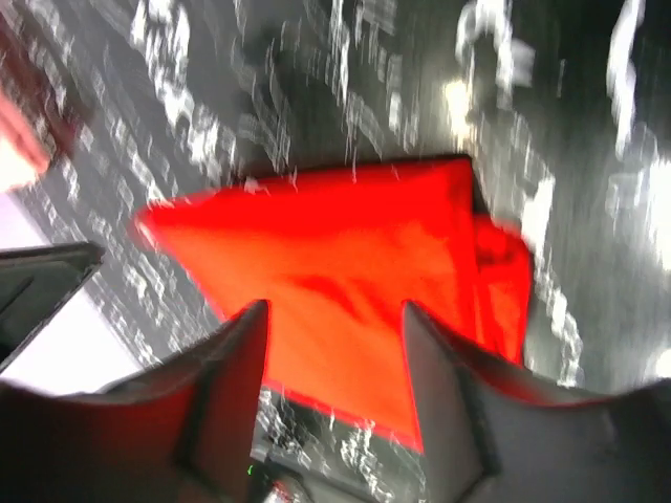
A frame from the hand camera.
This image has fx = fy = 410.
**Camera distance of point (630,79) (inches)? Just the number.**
5.7

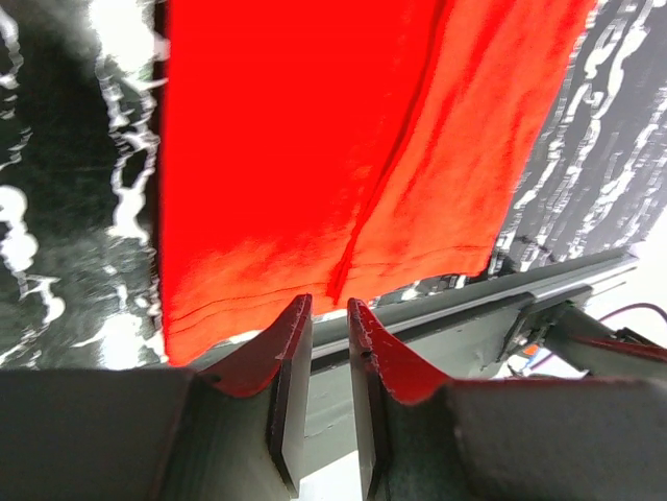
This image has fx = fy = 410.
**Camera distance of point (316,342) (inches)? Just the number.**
10.0

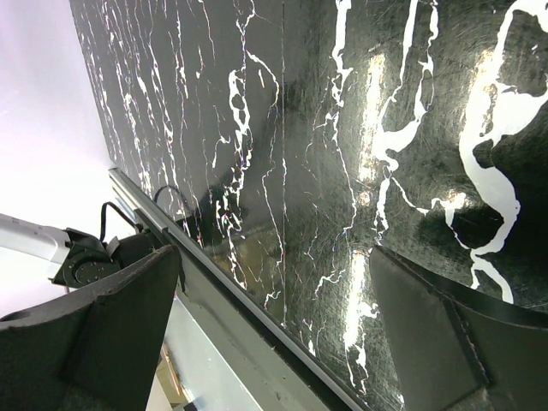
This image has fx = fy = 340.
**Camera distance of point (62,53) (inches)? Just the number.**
24.3

